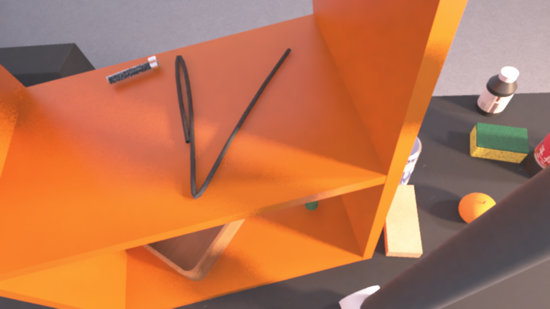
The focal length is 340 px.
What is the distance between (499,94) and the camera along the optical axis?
679 millimetres

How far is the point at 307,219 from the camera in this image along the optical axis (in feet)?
2.148

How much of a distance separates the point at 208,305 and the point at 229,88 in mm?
403

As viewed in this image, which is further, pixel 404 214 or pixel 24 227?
pixel 404 214

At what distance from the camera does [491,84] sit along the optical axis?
26.99 inches

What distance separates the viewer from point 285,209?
672 mm

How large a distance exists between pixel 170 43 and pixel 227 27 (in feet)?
1.450

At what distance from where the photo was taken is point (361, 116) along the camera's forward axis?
0.382 m

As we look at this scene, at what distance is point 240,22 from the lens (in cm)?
253.5

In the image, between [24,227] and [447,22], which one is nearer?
[447,22]

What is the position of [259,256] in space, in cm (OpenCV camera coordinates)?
(-2.8, 19.1, 62.9)

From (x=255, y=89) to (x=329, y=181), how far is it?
162mm

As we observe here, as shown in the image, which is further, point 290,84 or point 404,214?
point 404,214

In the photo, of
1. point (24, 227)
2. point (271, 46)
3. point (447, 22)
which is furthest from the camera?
point (271, 46)

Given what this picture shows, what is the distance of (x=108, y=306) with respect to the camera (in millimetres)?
567

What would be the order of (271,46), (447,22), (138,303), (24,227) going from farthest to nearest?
(138,303) → (271,46) → (24,227) → (447,22)

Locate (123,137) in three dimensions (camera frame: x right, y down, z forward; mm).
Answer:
(-189, -22, 422)

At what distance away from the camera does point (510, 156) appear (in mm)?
662

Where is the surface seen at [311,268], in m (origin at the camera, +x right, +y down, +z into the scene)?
(0.066, 0.204, 0.605)

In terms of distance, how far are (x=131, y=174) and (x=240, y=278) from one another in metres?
0.319

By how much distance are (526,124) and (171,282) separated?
79.2cm

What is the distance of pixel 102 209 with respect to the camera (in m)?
0.370

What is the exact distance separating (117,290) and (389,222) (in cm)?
50.6
